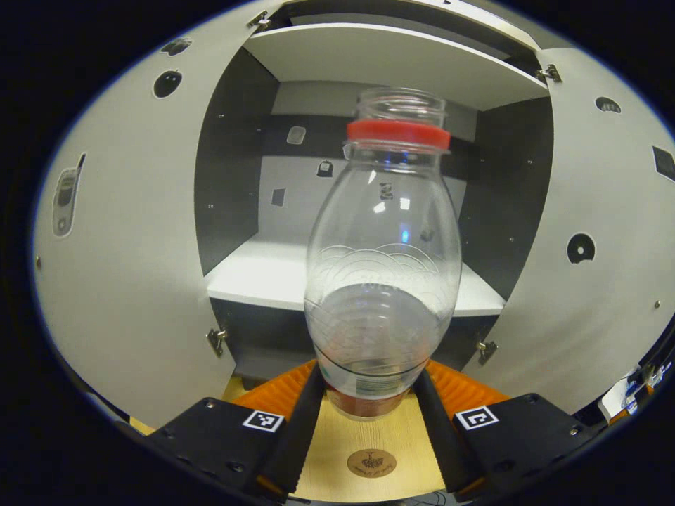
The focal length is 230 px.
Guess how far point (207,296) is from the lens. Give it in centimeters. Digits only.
26.7
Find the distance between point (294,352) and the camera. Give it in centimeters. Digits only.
38.5
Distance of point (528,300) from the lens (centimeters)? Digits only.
21.7
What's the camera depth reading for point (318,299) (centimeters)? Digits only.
7.3
